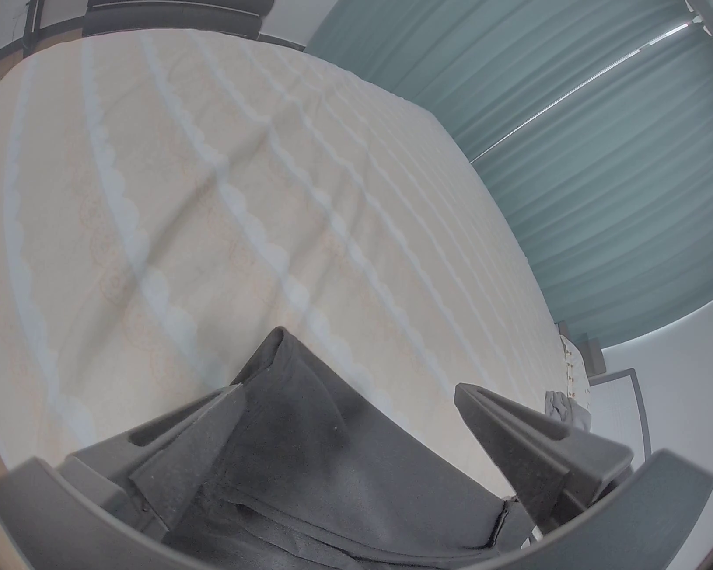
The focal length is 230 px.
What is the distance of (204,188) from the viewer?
13.2cm

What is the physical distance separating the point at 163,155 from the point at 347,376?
0.696 feet

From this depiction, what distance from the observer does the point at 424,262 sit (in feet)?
0.940

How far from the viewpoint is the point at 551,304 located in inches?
51.67

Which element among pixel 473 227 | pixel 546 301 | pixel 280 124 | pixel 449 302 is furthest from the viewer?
pixel 546 301

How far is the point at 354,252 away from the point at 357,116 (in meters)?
0.300

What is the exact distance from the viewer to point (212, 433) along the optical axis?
2.51 inches

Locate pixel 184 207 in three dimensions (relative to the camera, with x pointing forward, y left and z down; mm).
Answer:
(119, 110, -50)

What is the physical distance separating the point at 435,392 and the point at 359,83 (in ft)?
2.254

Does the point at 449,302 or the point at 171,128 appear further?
the point at 449,302

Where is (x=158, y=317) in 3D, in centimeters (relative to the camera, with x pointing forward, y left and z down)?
(9.6, 10.6, 1.8)

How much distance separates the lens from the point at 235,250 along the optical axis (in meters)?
0.141

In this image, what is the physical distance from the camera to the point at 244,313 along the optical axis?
0.132 m

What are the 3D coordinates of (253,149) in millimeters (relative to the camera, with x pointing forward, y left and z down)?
(171, 91, -120)

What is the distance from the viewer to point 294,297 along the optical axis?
0.158 m

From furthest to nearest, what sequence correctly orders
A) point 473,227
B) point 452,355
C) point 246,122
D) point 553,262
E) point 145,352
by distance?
point 553,262, point 473,227, point 452,355, point 246,122, point 145,352

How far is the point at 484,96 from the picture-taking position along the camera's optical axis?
95.8 cm

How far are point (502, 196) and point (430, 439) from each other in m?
1.486

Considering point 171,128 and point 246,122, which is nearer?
point 171,128

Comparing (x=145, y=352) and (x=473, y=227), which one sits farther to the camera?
(x=473, y=227)

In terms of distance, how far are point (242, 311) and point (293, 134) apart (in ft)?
0.662

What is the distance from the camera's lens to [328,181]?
8.78 inches

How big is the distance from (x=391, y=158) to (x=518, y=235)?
4.390ft
